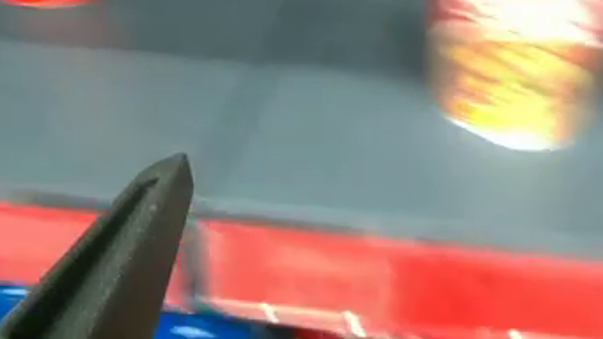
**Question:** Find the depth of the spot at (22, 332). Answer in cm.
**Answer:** roughly 8.3 cm

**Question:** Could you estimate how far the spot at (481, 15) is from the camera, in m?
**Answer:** roughly 0.258 m

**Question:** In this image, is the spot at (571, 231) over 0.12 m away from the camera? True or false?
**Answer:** true

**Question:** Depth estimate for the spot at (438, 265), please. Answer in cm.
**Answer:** roughly 24.3 cm

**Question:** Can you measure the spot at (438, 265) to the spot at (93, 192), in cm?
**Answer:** roughly 16.1 cm

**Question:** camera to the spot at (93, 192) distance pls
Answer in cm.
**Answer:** roughly 28.1 cm

